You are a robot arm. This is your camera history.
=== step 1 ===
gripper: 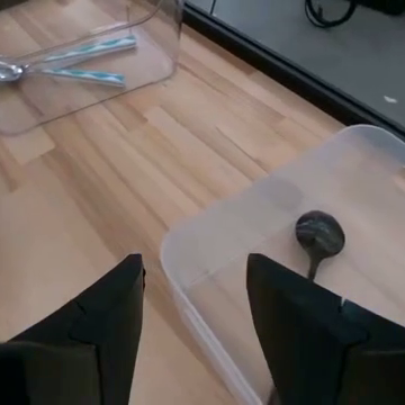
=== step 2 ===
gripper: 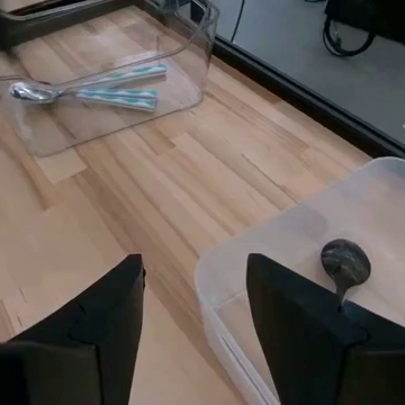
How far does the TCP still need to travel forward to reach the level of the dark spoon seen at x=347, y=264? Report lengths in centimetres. Roughly 16.7 centimeters.
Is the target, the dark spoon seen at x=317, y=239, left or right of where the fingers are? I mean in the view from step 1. Looks like right.
